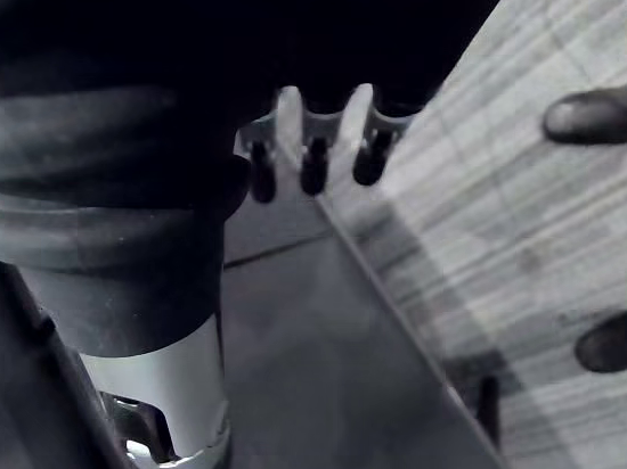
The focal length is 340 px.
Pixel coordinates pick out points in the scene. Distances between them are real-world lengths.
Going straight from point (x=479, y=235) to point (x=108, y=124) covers 61.0 centimeters.
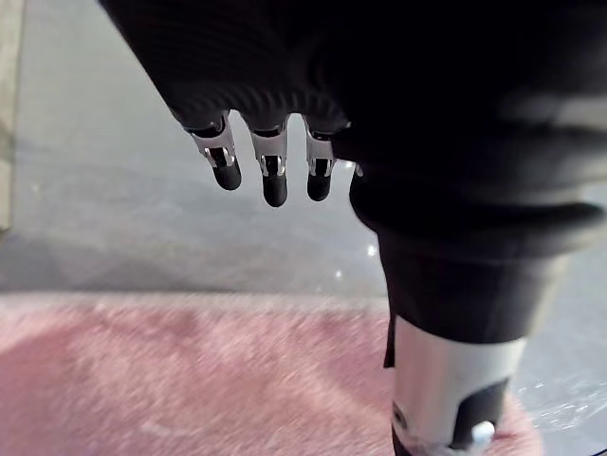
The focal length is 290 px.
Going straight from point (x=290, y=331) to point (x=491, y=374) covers 11.5 centimeters.
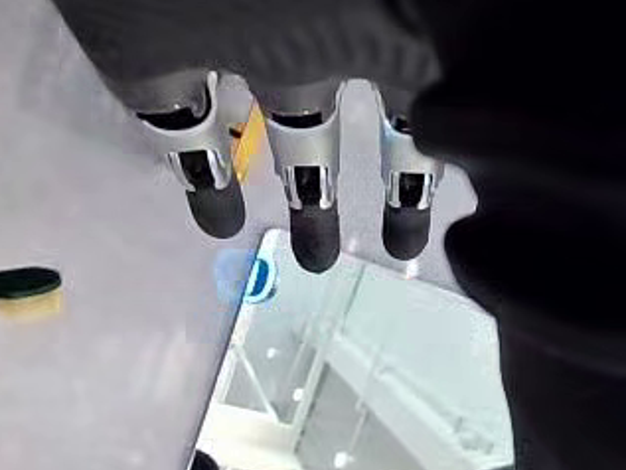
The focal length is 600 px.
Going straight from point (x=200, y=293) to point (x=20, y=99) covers 20.4 centimeters.
